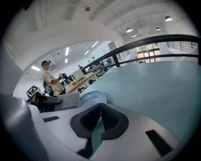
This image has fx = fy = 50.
camera distance point (63, 68) minus the scrubber at (67, 101): 4.33 meters
measured depth of the plate at (93, 96): 0.31 meters
point (106, 51) camera depth: 5.01 meters
